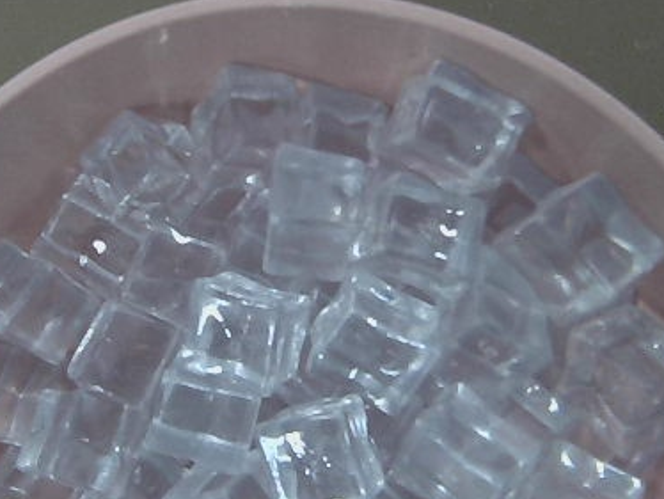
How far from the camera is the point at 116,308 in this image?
20.0 centimetres

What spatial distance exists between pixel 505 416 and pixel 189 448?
0.244 ft

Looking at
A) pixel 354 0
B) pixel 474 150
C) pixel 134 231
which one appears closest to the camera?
pixel 354 0

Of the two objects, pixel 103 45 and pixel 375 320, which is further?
pixel 375 320

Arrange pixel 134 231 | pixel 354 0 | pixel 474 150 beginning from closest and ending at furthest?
1. pixel 354 0
2. pixel 474 150
3. pixel 134 231

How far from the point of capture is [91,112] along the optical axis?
184mm

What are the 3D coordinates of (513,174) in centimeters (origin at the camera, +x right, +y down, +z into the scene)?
(3.9, -1.6, 18.3)

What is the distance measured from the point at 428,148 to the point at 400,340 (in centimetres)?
4.4

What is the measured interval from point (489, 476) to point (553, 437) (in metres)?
0.017

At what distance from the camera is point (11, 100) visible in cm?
16.1

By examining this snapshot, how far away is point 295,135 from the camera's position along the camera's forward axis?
0.626 ft

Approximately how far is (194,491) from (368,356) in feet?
0.181

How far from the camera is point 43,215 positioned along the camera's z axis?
0.655 feet

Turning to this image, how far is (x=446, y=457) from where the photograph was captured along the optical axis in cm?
19.4

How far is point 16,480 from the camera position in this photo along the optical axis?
0.700 ft

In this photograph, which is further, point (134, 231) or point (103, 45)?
point (134, 231)

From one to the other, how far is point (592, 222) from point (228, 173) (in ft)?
0.269

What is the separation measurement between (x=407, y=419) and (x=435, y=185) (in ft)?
0.178

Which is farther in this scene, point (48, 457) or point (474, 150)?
point (48, 457)

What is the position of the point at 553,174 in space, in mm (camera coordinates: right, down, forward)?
(48, -16, 183)

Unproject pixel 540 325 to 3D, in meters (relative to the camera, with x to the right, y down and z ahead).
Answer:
(0.045, 0.016, 0.186)

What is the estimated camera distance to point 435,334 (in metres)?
0.190

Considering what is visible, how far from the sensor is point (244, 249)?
0.647ft
